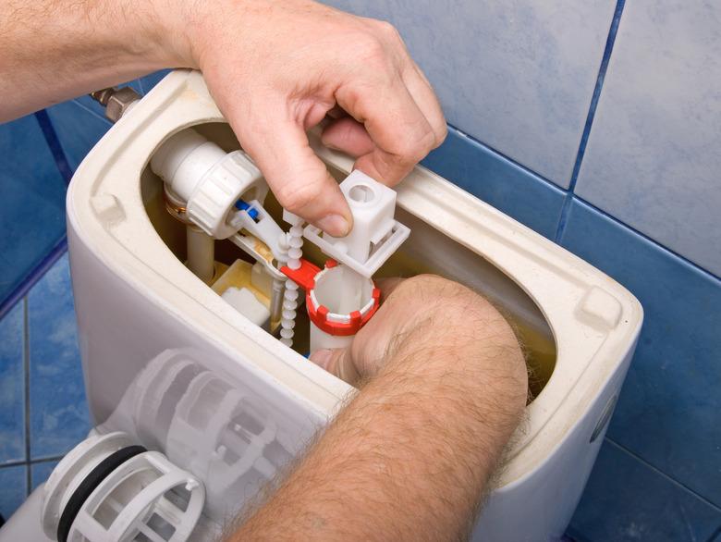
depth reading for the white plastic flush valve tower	27.5 inches
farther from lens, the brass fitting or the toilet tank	the brass fitting
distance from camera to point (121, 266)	27.0 inches
